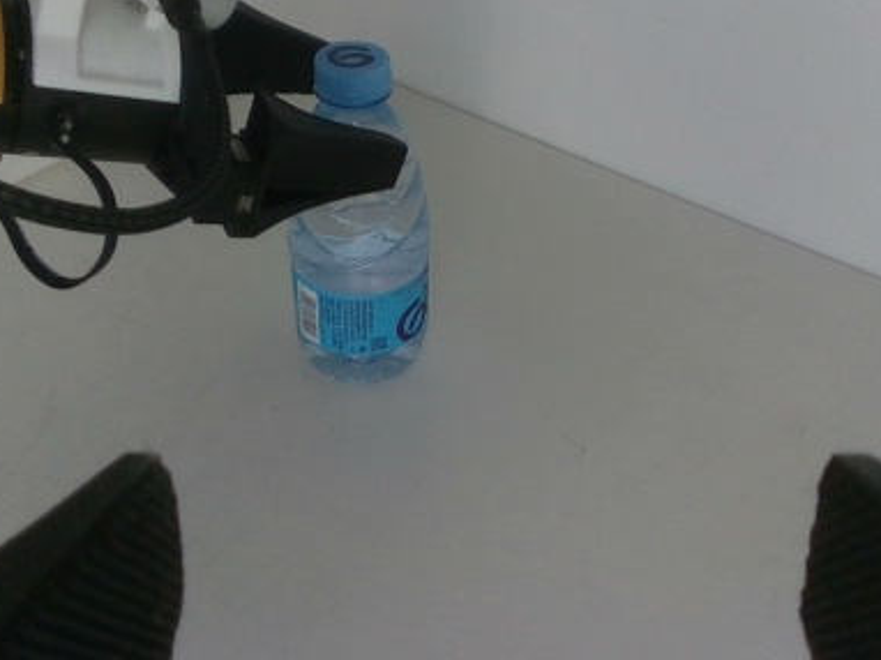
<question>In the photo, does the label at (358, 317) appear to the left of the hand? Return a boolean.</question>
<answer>True</answer>
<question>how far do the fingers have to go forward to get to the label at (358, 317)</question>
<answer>32.9 cm in the pointing direction.</answer>
